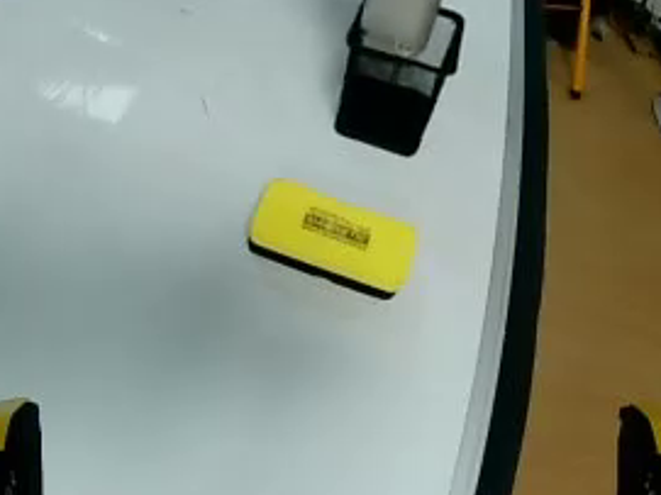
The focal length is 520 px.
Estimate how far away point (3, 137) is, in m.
0.36
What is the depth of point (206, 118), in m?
0.41
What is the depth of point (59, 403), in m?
0.27
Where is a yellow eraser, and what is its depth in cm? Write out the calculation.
Position in the image: (313, 232)
Opposite edges: (257, 211), (411, 267)
Size in the image = √((411 - 257)² + (267 - 211)²) = 164 px
Actual size ≈ 10.9 cm
Depth = focal length · actual size / size in the image = 520 · 10.9 / 164 = 34.6 cm
